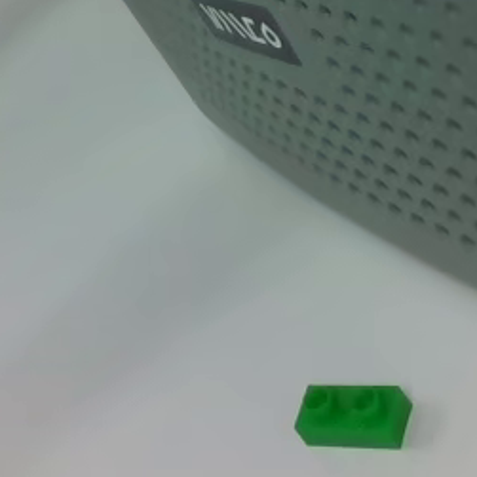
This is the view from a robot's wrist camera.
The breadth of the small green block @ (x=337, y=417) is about 1.7 centimeters.
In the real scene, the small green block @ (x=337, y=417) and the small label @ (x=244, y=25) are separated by 11.9 centimeters, point to point.
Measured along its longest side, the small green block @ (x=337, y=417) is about 3.3 centimeters.
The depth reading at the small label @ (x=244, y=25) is 34.6 centimeters.
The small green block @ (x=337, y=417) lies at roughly 34.0 centimeters from the camera.
